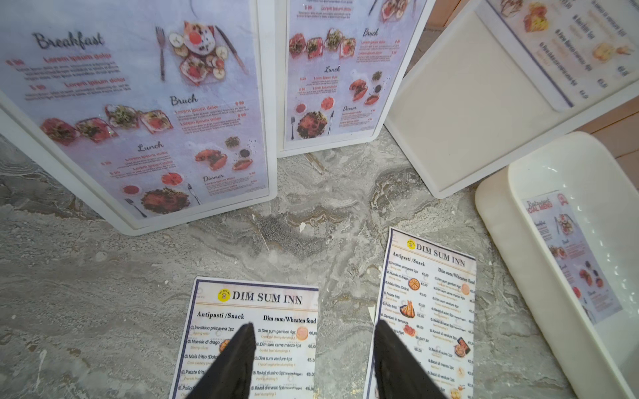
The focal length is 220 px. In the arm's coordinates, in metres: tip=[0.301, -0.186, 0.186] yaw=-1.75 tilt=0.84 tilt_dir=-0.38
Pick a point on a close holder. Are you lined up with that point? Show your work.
Close holder: at (268, 103)
Spot straight below the gripper: (280, 306)
Gap right in the picture ~ -0.028 m
Gap up in the picture ~ 0.147 m
Picture right, in the arm's axes = (cos(yaw), sin(yaw)) = (cos(-1.75), sin(-1.75)) = (-0.178, -0.984)
Picture up, in the arm's axes = (-sin(yaw), cos(yaw)) = (0.984, -0.178)
Move = gap right * picture right + gap up * picture up = -0.028 * (-0.178, -0.984) + 0.147 * (0.984, -0.178) = (0.150, 0.001) m
Goal = tip + move = (0.301, -0.186) + (0.150, 0.001) = (0.451, -0.185) m
Length of the move = sqrt(0.150**2 + 0.001**2) = 0.150 m
Lined up (within 0.02 m)? 0.150 >= 0.02, so no
